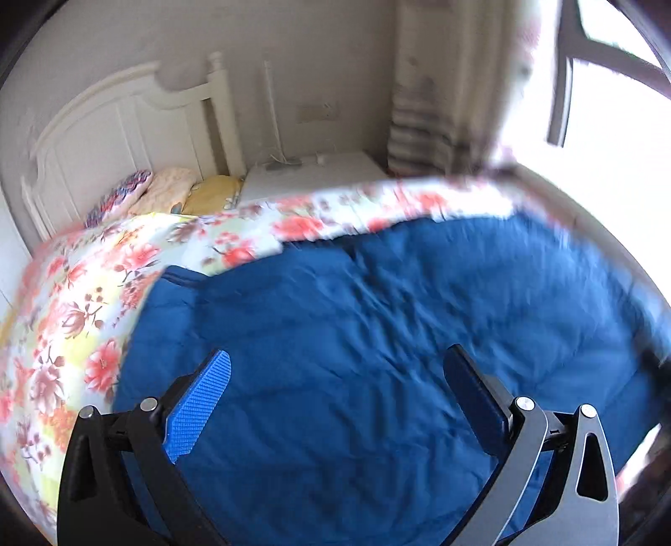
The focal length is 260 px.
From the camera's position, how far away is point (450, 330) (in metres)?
0.188

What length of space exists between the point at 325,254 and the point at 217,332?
0.127 meters

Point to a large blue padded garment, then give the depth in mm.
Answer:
(378,337), 193 mm

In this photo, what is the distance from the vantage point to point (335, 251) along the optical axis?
0.861 ft

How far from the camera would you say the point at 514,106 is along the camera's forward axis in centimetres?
33.8

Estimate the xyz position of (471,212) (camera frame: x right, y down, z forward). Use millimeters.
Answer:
(216, -101, 363)

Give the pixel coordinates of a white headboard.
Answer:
(126, 125)

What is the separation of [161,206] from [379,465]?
35.57 inches

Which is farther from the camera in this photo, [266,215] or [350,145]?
[350,145]

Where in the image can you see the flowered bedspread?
[83,294]

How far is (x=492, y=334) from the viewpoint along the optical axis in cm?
18.1

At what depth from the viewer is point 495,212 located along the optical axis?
0.360 meters

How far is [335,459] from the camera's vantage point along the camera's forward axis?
129 millimetres

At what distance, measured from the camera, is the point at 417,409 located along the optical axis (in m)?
0.149

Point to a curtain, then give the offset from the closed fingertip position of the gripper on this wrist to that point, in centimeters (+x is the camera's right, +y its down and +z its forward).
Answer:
[440,105], offset (34.8, -59.3, 53.5)

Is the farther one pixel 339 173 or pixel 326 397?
pixel 339 173

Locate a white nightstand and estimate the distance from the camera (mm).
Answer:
(313, 171), 901 mm

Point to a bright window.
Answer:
(607, 125)

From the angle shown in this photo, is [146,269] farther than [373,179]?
No

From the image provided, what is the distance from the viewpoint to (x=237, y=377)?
0.583 feet

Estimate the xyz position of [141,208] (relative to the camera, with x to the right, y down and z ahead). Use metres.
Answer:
(-0.641, -0.224, 0.668)

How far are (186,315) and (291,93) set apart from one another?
99.5 cm

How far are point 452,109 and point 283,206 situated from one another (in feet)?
2.040
